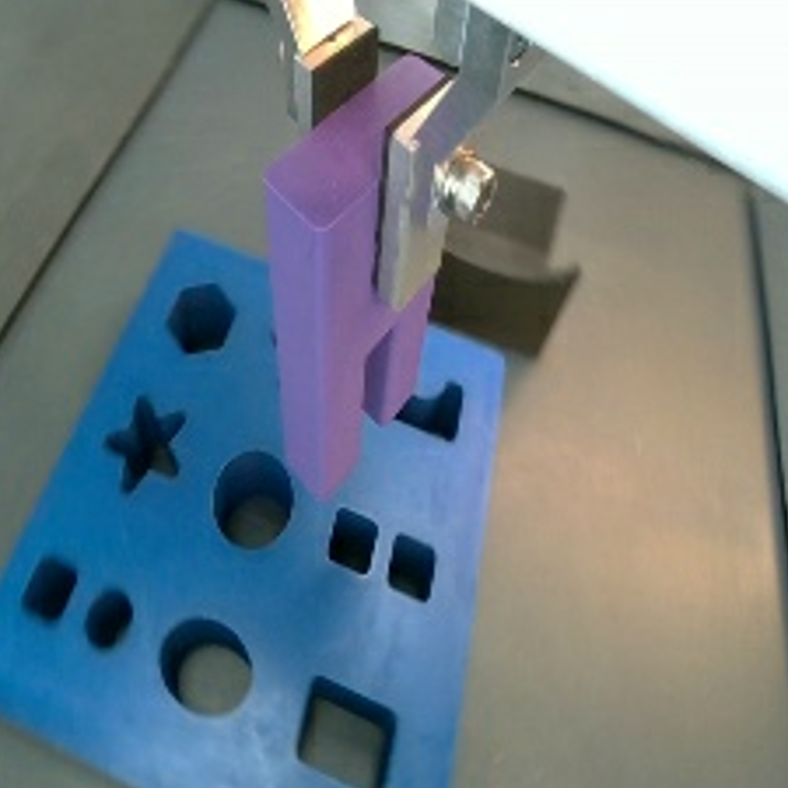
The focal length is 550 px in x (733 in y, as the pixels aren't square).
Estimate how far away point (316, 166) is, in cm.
13.2
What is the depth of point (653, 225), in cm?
46.8
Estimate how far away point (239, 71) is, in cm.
52.1
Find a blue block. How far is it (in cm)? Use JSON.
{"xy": [141, 555], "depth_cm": 27.8}
